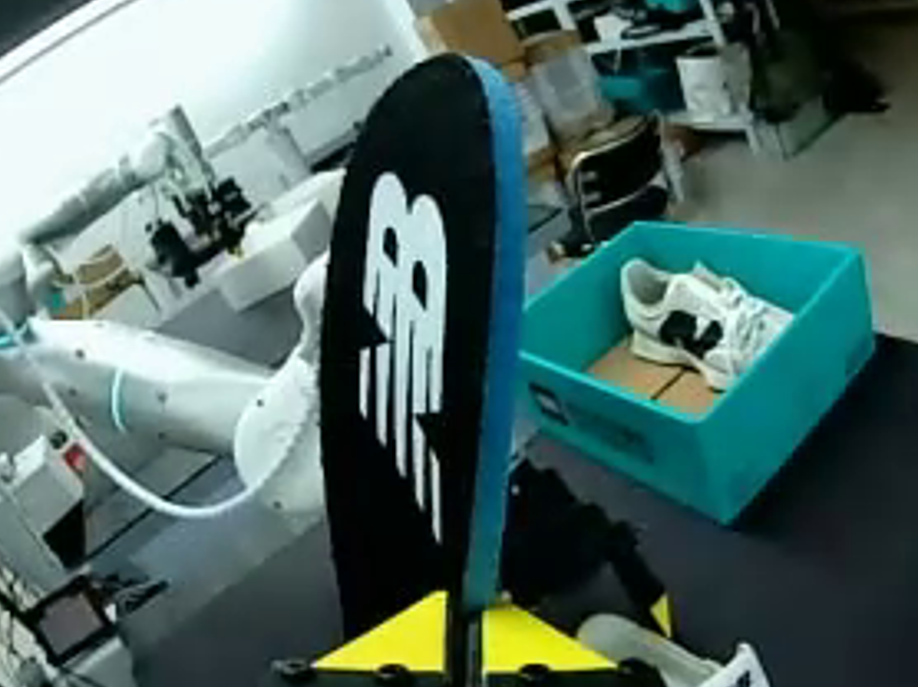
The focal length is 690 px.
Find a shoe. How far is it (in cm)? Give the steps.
Pixel: (691, 318)
Edge pixels: (676, 362), (714, 274)
Size in the image = sqrt((714 - 676)**2 + (362 - 274)**2) = 96 px
Physical size ~ 11.9 cm
Distance from the camera = focal length * physical size / size in the image = 690 * 11.9 / 96 = 85.5 cm
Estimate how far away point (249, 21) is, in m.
4.241
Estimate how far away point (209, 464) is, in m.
1.294
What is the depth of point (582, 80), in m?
3.011
